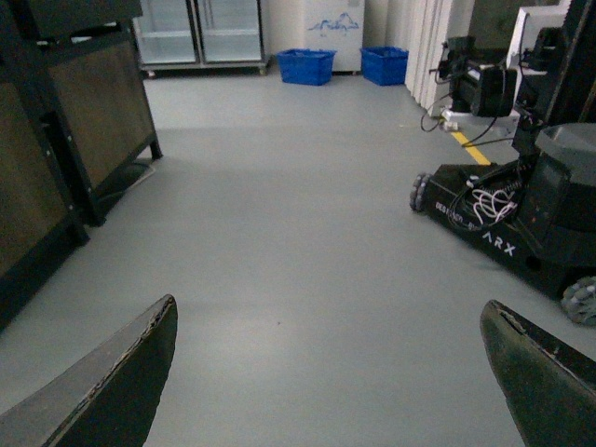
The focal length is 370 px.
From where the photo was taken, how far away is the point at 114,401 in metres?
0.070

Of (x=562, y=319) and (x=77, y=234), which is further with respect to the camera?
(x=77, y=234)

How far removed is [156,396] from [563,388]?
0.086 metres

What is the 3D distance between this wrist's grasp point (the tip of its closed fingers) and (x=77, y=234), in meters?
1.354

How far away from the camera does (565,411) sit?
0.236 ft

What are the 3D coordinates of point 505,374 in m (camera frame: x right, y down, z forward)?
(0.050, 0.036, 0.089)

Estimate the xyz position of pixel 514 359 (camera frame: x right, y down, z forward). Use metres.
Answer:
(0.050, 0.031, 0.085)

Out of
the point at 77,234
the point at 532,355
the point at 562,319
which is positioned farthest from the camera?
the point at 77,234

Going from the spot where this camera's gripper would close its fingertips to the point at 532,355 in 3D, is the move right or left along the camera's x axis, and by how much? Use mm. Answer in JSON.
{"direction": "right", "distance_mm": 43}

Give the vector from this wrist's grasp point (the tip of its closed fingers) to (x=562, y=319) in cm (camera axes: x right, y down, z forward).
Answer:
(65.8, 21.0, 82.4)

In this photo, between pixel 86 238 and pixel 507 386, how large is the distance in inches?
55.15

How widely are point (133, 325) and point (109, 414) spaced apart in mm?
18

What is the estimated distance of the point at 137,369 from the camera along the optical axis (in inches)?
3.03

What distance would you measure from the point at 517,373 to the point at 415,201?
1.297 metres

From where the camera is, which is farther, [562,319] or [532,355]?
[562,319]

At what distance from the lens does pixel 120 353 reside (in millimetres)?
74

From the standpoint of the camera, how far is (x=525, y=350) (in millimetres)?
81

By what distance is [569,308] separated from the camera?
893 mm

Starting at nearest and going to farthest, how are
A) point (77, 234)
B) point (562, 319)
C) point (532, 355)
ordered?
point (532, 355)
point (562, 319)
point (77, 234)

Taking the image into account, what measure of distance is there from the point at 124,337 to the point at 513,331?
8.8 cm

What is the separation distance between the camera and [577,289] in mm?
873

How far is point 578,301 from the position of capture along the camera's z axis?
87.2 cm

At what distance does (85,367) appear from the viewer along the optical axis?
72 mm

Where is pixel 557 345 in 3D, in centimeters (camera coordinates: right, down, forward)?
(5.5, 2.5, 7.8)
